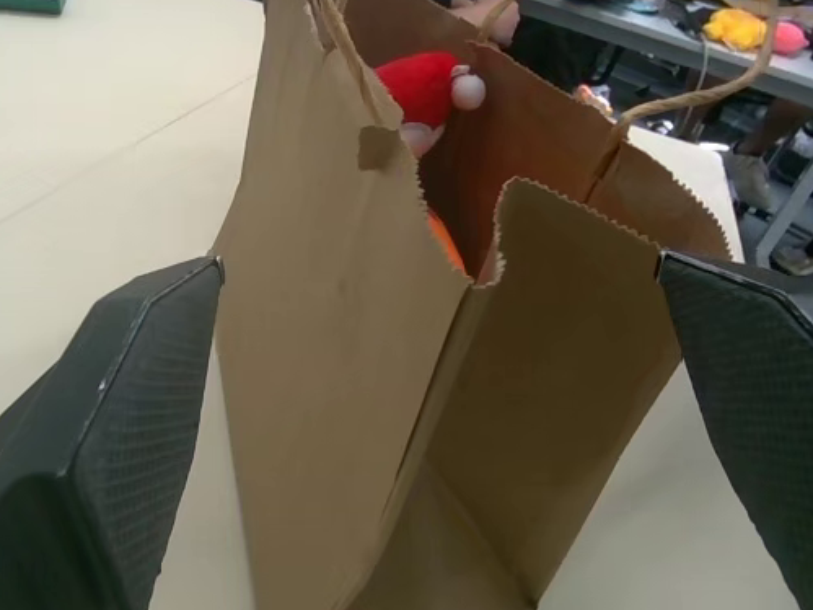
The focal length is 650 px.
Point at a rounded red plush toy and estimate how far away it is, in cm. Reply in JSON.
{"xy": [429, 83], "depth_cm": 26.4}
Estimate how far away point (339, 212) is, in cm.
16.3
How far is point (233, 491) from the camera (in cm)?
23.4
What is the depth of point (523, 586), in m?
0.21
